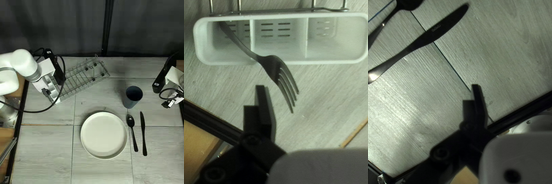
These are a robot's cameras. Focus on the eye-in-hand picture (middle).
Q: Of the two, point (x=299, y=152) and the fork located at (x=272, y=65), which is closest to the camera?
A: Comparing point (x=299, y=152) and the fork located at (x=272, y=65), the smaller distance from the camera belongs to point (x=299, y=152).
Q: What's nearer the camera in this picture, point (x=290, y=157) or point (x=266, y=31)?
A: Looking at point (x=290, y=157) and point (x=266, y=31), what sits nearer the lens is point (x=290, y=157).
Q: How far back from the lens is point (x=211, y=139), in centimeters?
A: From the lens, point (x=211, y=139) is about 37.5 cm away.
Q: Camera-to-point (x=229, y=177) range, in centimeters?
A: In camera coordinates, point (x=229, y=177) has a depth of 9.2 cm.
Q: How far off is point (x=289, y=164) from whoever took this picture, in centimeters?
A: Point (x=289, y=164) sits 7.8 cm from the camera.
Q: Depth reading at point (x=362, y=61), in centimeters?
A: In this image, the depth of point (x=362, y=61) is roughly 33.7 cm.
Q: Say how far the fork located at (x=272, y=65) is from point (x=299, y=152). In centimeters, please.
A: The direct distance between the fork located at (x=272, y=65) and point (x=299, y=152) works out to 13.1 cm.
